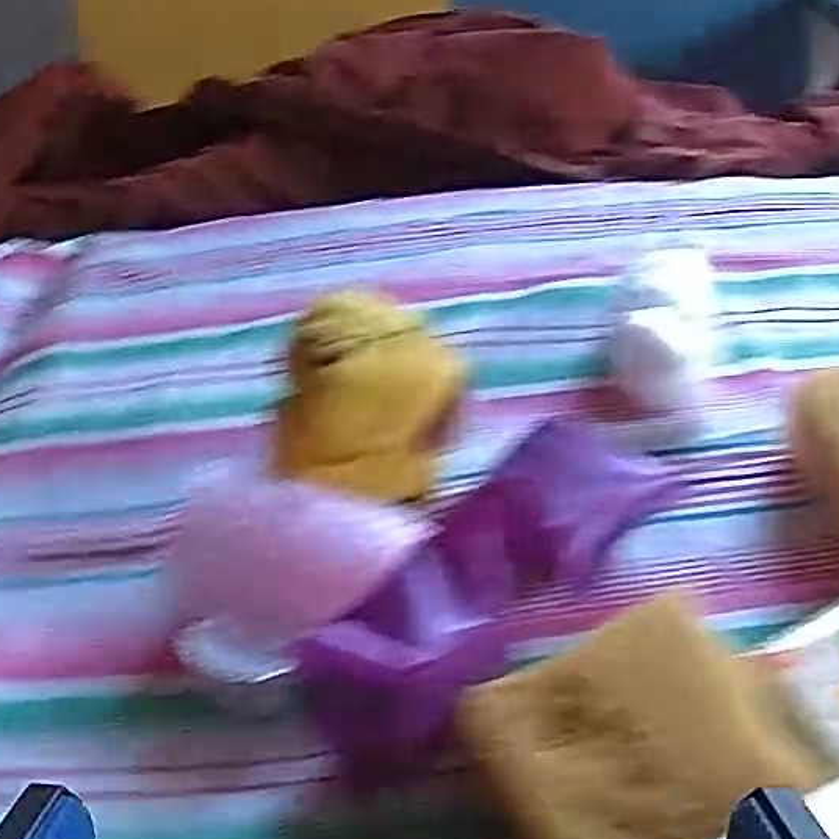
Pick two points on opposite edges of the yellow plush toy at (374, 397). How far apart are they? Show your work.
Real span ≈ 5.0 cm
Opposite edges: (287, 373), (454, 420)
Span in pixels = √((454 - 287)² + (420 - 373)²) = 173 px
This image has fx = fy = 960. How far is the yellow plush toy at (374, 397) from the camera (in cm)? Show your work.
Distance = focal length × real span / span in pixels = 960 × 5.0 / 173 = 27.7 cm
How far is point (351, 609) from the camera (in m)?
0.221
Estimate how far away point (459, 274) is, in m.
0.406
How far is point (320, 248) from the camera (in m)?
0.435
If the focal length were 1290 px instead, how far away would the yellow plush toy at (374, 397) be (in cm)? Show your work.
Distance = focal length × real span / span in pixels = 1290 × 5.0 / 173 = 37.3 cm
